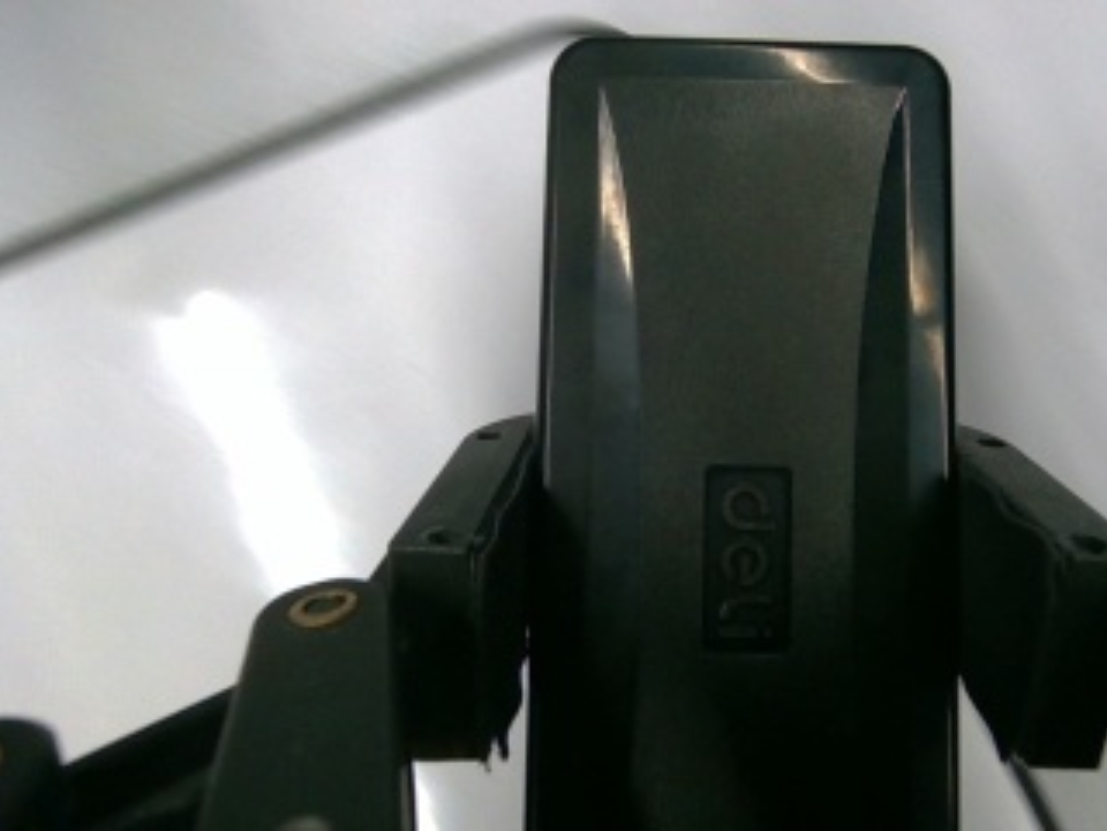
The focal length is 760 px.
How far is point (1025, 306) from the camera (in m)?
0.14
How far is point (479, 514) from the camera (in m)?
0.07
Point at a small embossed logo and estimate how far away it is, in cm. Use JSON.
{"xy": [748, 493], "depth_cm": 7.5}
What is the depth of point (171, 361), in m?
0.13
